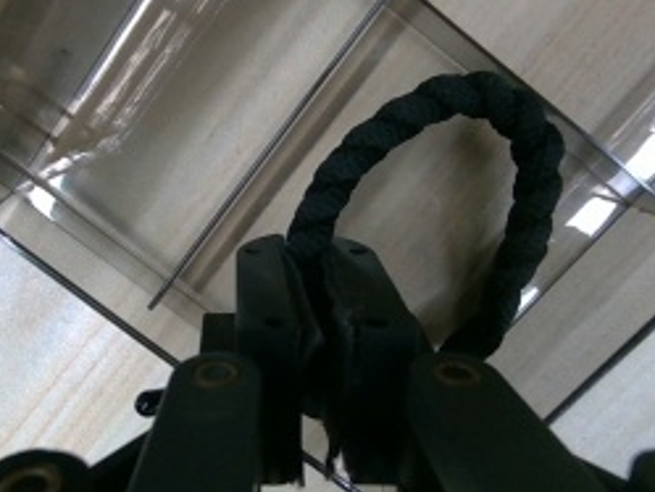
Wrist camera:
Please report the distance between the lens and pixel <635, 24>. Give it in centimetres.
11.5 cm.
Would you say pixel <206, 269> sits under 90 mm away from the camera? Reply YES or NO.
NO.
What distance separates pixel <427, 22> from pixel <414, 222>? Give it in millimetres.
40 mm.
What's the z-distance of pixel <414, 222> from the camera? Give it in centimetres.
12.5 cm.
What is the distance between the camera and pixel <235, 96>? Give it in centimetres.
11.9 cm.
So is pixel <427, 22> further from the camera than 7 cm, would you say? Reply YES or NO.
YES.
